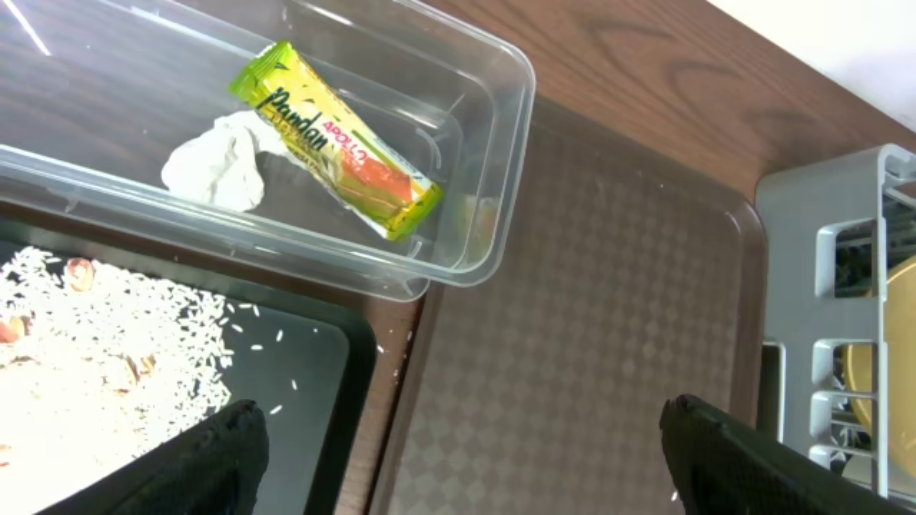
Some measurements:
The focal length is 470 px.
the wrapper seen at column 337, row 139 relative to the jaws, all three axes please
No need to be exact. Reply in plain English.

0.08 m to the left, 0.01 m up and 0.22 m forward, gripper frame.

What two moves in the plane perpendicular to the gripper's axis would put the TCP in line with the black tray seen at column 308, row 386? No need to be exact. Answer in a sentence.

The gripper should go 0.09 m to the left and 0.12 m down.

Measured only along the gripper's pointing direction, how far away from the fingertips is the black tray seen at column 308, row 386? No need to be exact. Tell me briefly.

0.15 m more.

